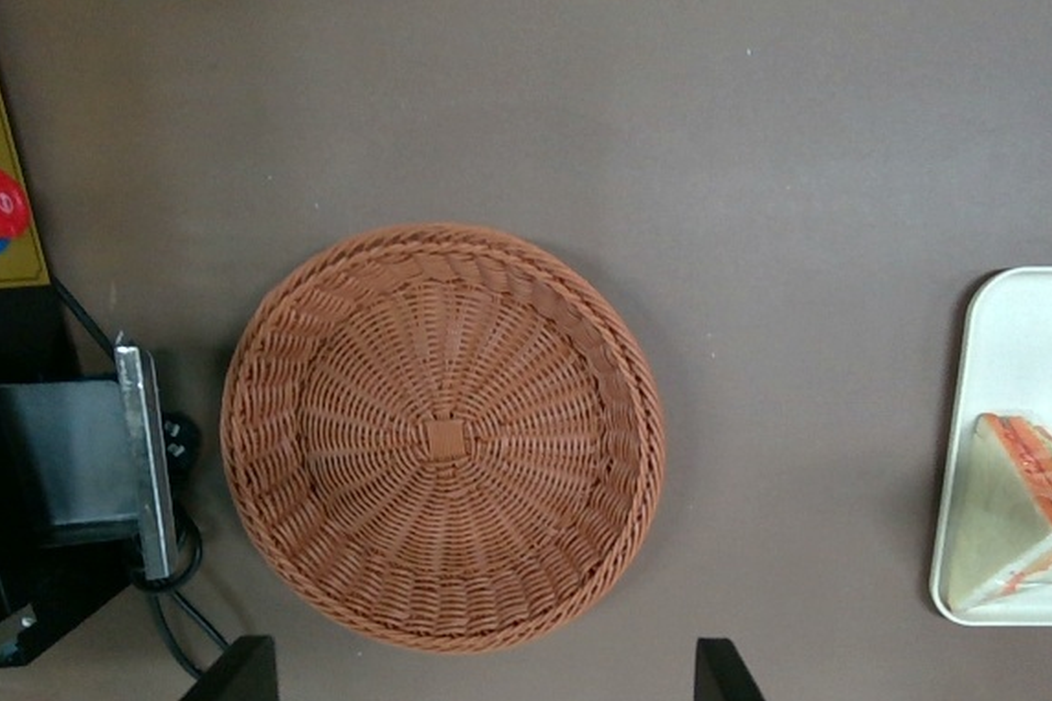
Vertical direction in the photo, the tray at pixel (1043, 355) to the sandwich: down.
For the basket at pixel (443, 446) to get to the sandwich, it must be dragged across the image to the right.
In this photo, the way the basket at pixel (443, 446) must go, left or right, to reach the tray at pixel (1043, 355) is right.
